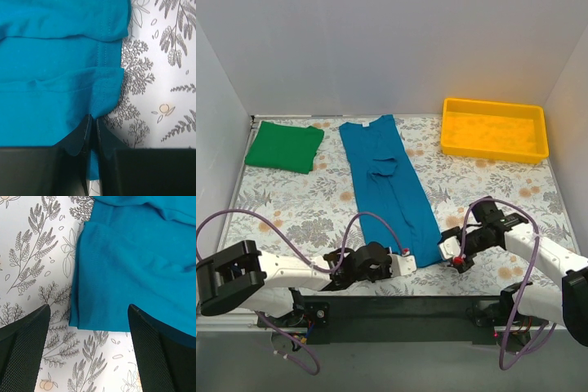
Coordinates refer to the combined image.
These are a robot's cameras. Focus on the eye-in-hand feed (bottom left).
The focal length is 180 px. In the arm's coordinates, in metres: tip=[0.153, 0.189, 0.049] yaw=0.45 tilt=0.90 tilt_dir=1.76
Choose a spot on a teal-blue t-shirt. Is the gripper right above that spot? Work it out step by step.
Teal-blue t-shirt: pixel (149, 265)
Going straight down, the gripper lands at: (78, 303)
Offset right in the image ≈ 0.084 m
Offset up in the image ≈ 0.041 m
Image right, in the arm's axes = (cos(yaw), sin(yaw)) = (cos(0.45), sin(0.45)) = (0.900, 0.435)
Image up, in the arm's axes = (-sin(yaw), cos(yaw)) = (-0.435, 0.900)
Move = offset right × image right + offset up × image up = 0.084 × (0.900, 0.435) + 0.041 × (-0.435, 0.900) = (0.058, 0.073) m
New position = tip + move = (0.153, 0.189) + (0.058, 0.073) = (0.211, 0.262) m
Distance to move = √(0.058² + 0.073²) = 0.093 m
Lined up (within 0.02 m)? 0.093 ≥ 0.02, so no
